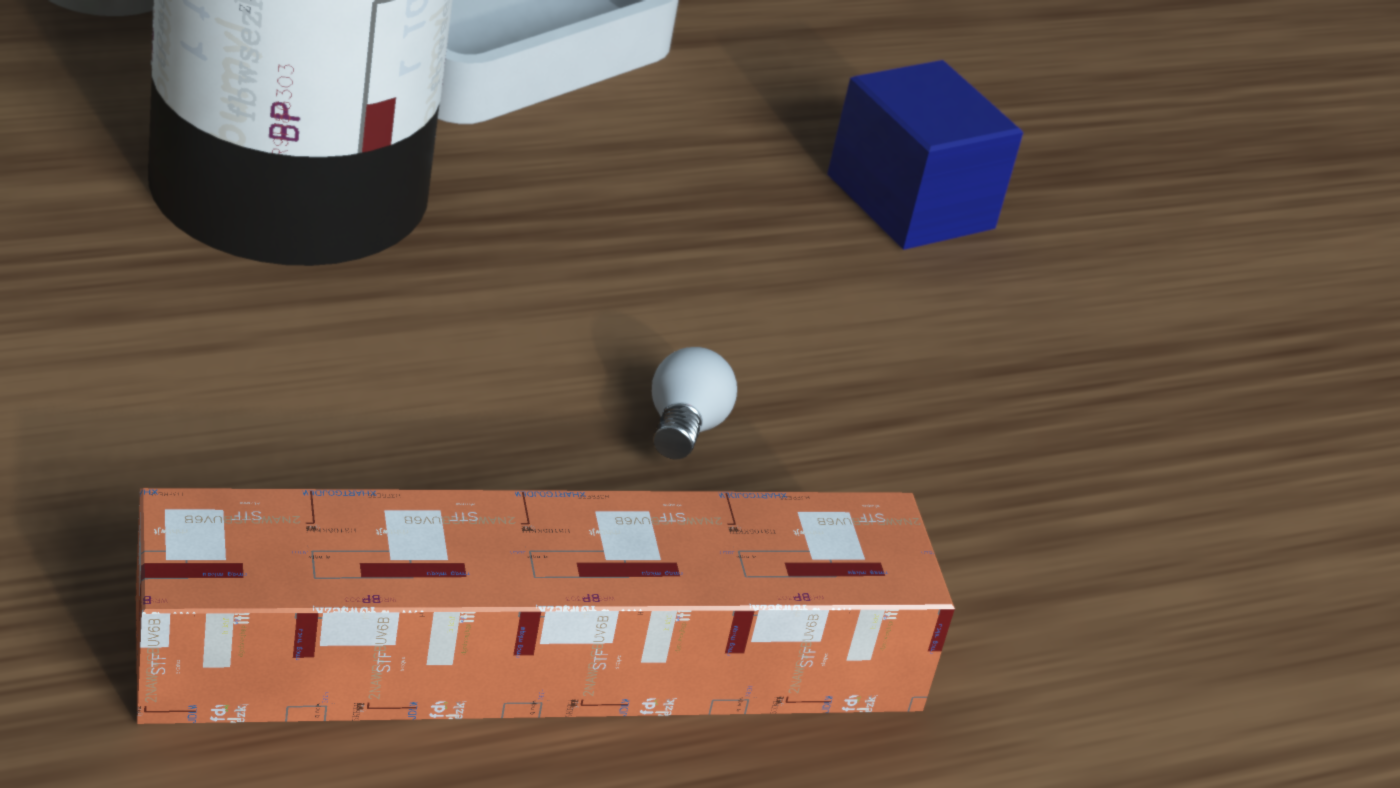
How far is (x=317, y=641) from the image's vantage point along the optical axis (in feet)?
1.974

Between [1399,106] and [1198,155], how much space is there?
4.14 inches

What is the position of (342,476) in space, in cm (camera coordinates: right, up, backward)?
(-9.8, -2.3, -69.2)

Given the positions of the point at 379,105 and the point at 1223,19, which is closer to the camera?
the point at 379,105

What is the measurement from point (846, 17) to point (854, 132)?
0.121 m

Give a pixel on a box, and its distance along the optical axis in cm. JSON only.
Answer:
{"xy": [531, 604], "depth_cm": 60.9}

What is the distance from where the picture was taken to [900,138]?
2.662 ft

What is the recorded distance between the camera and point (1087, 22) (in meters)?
0.969

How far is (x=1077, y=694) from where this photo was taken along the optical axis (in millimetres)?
673

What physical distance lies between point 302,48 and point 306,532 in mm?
167

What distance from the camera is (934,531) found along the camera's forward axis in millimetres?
716

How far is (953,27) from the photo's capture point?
948 millimetres

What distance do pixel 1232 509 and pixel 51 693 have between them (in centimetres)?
34.5

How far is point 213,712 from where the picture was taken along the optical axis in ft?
2.003

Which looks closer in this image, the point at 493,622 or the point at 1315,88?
the point at 493,622

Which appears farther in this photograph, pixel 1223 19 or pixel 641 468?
pixel 1223 19

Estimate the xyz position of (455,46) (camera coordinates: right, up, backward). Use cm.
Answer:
(-8.5, 12.1, -87.2)

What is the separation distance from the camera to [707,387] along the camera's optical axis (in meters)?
0.717
